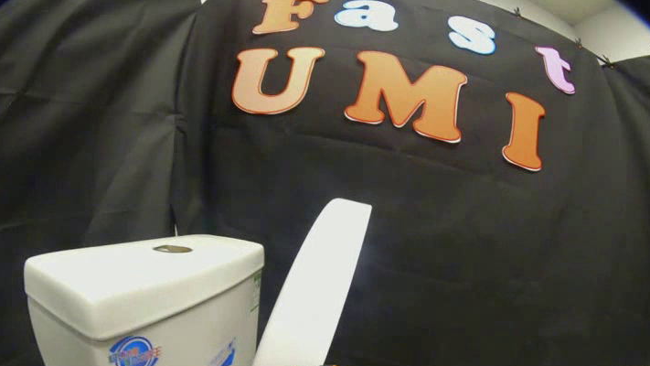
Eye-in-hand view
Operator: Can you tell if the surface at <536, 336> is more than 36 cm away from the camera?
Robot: yep
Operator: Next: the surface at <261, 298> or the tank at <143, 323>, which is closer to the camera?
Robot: the tank at <143, 323>
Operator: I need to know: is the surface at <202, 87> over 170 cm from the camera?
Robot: nope
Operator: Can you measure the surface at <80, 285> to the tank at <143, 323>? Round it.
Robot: approximately 7 cm
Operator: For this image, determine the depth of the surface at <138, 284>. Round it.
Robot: approximately 21 cm
